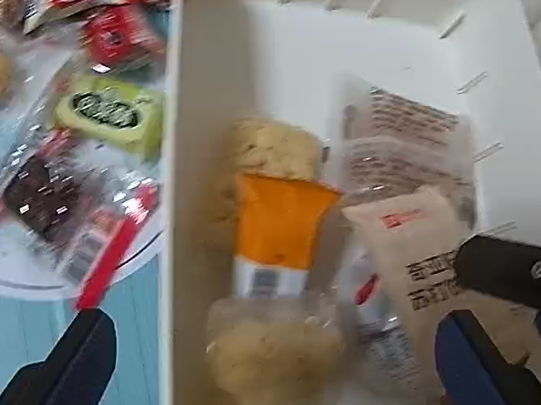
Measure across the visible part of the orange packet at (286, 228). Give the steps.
Physical span ≈ 5.8 cm
Opposite edges: (285, 295), (288, 179)
Span in pixels = sqrt((288 - 285)^2 + (295 - 179)^2) = 116 px
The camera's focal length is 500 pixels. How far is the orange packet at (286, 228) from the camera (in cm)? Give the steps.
Depth = focal length * physical span / span in pixels = 500 * 5.8 / 116 = 25.0 cm
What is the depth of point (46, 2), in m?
0.292
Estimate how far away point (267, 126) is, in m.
0.294
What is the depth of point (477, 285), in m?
0.146
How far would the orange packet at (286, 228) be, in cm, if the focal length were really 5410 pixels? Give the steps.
Depth = focal length * physical span / span in pixels = 5410 * 5.8 / 116 = 270.5 cm
